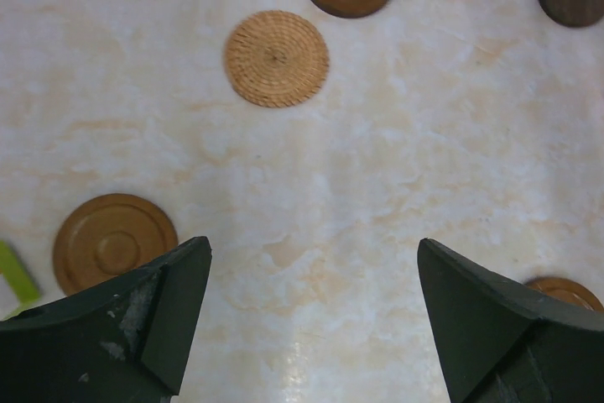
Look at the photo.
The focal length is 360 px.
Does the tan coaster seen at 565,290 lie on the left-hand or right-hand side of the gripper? Right
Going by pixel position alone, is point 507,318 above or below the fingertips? Below
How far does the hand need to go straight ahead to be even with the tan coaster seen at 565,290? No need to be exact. 3 in
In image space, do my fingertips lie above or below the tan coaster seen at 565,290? Above
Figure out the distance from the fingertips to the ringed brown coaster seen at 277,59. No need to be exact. 11 in
